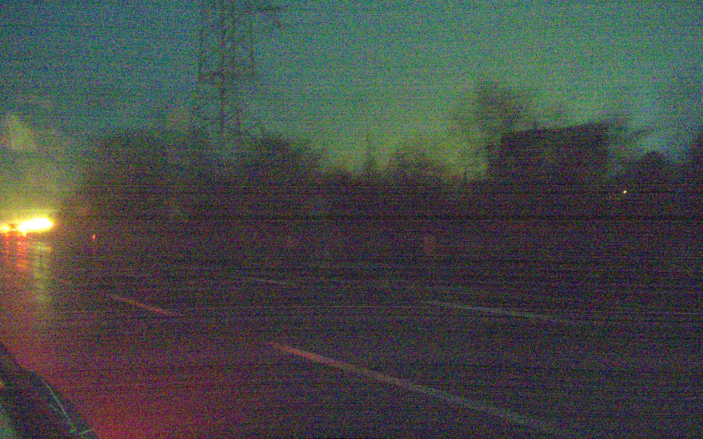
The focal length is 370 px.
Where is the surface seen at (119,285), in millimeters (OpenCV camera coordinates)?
(-5829, 1684, 9390)

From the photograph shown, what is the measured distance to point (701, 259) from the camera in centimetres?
1372

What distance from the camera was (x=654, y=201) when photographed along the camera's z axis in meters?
15.7

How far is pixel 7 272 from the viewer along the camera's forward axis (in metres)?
12.9

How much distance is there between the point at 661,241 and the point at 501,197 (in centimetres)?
655

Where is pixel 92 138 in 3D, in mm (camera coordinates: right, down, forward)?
(-41069, -12636, 59173)

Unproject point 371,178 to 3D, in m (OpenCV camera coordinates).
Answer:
(1.67, -2.54, 23.82)

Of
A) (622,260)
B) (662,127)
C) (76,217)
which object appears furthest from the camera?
(76,217)

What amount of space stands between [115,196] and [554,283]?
149 feet

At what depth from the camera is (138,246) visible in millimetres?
30348

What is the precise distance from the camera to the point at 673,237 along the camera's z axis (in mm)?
14947

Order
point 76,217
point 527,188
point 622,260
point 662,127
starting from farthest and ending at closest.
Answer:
point 76,217 → point 527,188 → point 662,127 → point 622,260

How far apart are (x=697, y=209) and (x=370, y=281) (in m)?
15.6

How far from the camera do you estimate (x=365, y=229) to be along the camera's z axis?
73.5 ft

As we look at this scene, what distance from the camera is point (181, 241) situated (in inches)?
1274

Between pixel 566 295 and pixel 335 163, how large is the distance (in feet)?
50.1

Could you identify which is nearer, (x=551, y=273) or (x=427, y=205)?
(x=551, y=273)

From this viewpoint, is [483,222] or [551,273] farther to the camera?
[483,222]

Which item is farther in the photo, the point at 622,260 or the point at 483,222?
the point at 483,222

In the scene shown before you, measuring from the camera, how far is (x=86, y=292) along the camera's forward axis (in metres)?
8.60

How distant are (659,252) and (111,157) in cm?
6945

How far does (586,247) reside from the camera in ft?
52.4

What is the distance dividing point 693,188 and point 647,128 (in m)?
3.76
